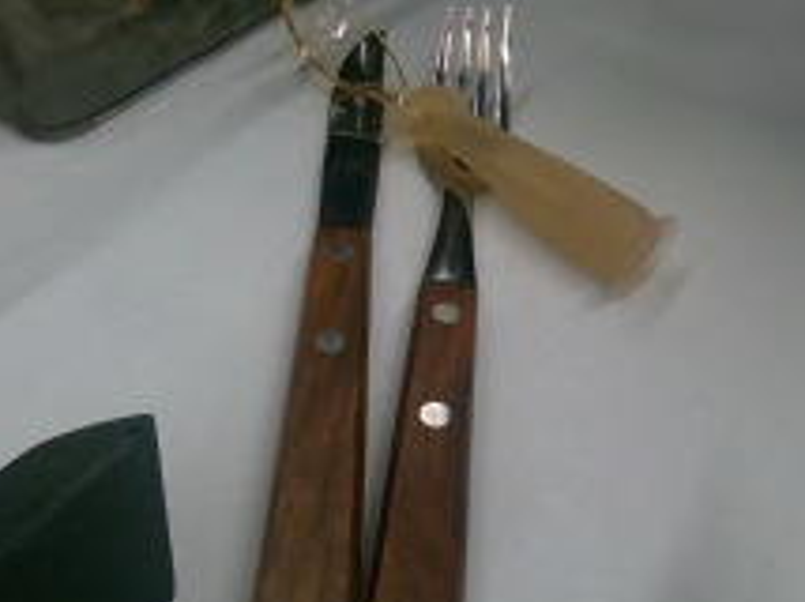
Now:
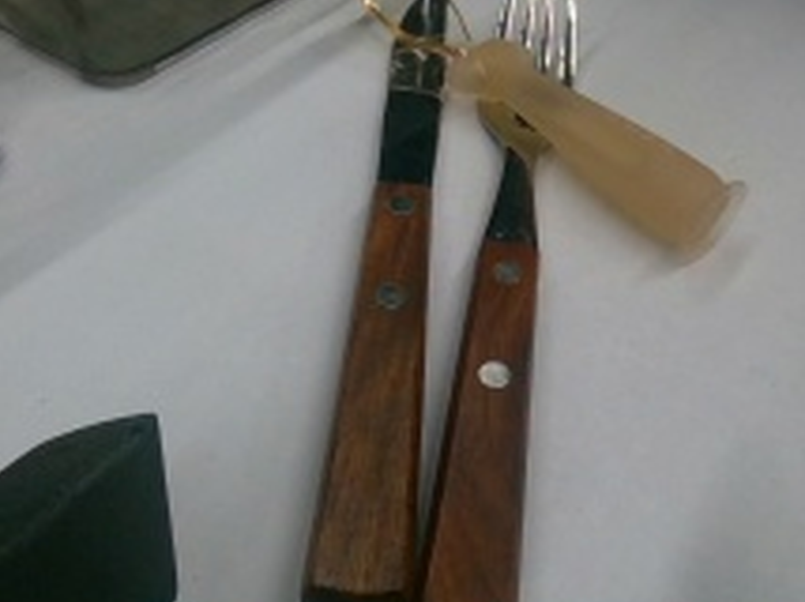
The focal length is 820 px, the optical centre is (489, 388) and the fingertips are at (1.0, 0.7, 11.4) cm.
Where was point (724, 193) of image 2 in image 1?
[654, 228]
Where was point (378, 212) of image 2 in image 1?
[318, 258]
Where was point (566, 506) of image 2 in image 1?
[510, 540]
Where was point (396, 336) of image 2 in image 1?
[337, 381]
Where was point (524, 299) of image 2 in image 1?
[464, 337]
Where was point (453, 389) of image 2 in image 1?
[395, 430]
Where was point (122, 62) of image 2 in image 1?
[61, 116]
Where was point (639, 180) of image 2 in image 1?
[574, 217]
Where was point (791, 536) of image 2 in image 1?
[738, 559]
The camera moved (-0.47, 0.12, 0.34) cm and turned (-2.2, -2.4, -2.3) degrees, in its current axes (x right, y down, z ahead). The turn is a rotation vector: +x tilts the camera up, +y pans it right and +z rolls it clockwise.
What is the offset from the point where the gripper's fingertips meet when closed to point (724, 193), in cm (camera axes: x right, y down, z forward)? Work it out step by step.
In image 1: (654, 228)
Lens distortion: small
Corrected for the turn = (654, 228) rotated by (2.2, 2.4, 2.3) degrees = (699, 201)
Shift in x = 699 - 724 = -25 px
Pixels from centre = 699 - 489 = 210 px
Depth = (focal length * move right - pixels from centre * move ahead) / shift = (820 * (-0.47) - 210 * 0.34) / (-25) = (-385.4 - 71.4) / (-25) = -456.8 / (-25) = 18.3 cm
Right of the camera = (x - centre x) * depth / focal length = (724 - 489) * 18.3 / 820 = 5.2 cm
Down from the camera = (y - centre y) * depth / focal length = (193 - 388) * 18.3 / 820 = -4.4 cm
Offset = (right, down, depth) - fingertips = (5.2, -4.4, 18.3) - (1.0, 0.7, 11.4) = (4.2, -5.1, 6.9) cm
Between the fingers? no
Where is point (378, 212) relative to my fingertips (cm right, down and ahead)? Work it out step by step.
In image 1: (318, 258)
Lens distortion: small
Corrected for the turn = (318, 258) rotated by (2.2, 2.4, 2.3) degrees = (358, 221)
Shift in x = 358 - 378 = -20 px
Pixels from centre = 358 - 489 = -131 px
Depth = (focal length * move right - pixels from centre * move ahead) / shift = (820 * (-0.47) - (-131) * 0.34) / (-20) = (-385.4 - (-44.54)) / (-20) = -340.86 / (-20) = 17.0 cm
Right of the camera = (x - centre x) * depth / focal length = (378 - 489) * 17.0 / 820 = -2.3 cm
Down from the camera = (y - centre y) * depth / focal length = (212 - 388) * 17.0 / 820 = -3.6 cm
Offset = (right, down, depth) - fingertips = (-2.3, -3.6, 17.0) - (1.0, 0.7, 11.4) = (-3.3, -4.3, 5.6) cm
Between the fingers? no
